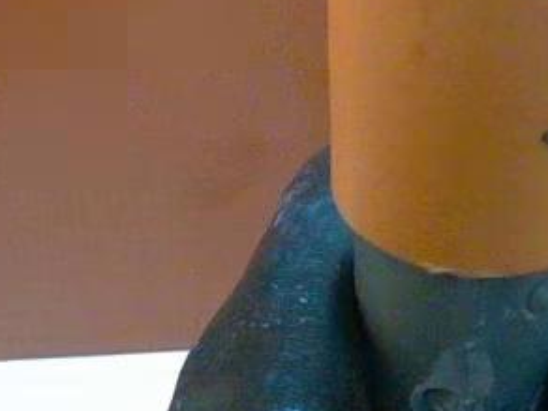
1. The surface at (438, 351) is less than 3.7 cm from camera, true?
Nope
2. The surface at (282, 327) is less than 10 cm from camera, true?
Yep
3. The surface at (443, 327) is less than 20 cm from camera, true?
Yep
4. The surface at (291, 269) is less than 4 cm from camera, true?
Nope
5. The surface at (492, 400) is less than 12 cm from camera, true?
Yep
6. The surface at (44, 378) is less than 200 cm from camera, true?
Yep
